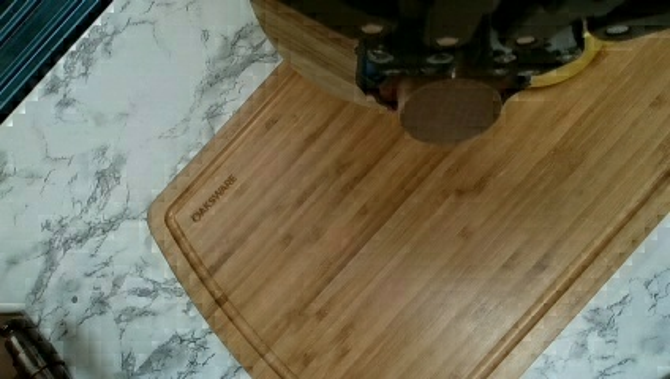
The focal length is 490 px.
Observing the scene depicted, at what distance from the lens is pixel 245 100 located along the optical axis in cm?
41.8

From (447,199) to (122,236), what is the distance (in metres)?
0.28

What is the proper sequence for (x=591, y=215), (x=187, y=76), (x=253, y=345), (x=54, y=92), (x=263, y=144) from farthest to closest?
(x=54, y=92), (x=187, y=76), (x=263, y=144), (x=253, y=345), (x=591, y=215)

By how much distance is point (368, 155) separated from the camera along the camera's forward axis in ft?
1.24

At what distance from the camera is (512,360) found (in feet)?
1.08

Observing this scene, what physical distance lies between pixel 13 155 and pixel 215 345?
0.29 m

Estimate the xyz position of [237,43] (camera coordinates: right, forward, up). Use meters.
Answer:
(-0.096, 0.447, 0.129)

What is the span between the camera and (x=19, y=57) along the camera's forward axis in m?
0.51

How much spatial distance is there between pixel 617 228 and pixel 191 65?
37.5cm

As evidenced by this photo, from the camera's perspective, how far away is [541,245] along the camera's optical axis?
0.34 meters

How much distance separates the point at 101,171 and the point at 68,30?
0.17 m

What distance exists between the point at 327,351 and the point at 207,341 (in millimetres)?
106

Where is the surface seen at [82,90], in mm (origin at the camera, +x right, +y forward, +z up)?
(-254, 479, 92)

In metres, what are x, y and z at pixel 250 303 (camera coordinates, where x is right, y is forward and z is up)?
(-0.071, 0.375, -0.092)

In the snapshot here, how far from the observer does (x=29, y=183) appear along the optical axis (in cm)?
46.9

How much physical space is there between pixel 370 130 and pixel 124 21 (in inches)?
11.29

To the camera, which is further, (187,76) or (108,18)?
(108,18)

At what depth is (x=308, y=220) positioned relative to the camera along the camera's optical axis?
37.8 centimetres

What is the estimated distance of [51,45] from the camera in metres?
0.50

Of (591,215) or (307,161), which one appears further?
(307,161)

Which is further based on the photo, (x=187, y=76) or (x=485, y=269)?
(x=187, y=76)

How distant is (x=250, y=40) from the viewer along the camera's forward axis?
17.48 inches

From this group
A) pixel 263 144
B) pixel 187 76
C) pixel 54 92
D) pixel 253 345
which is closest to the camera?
pixel 253 345
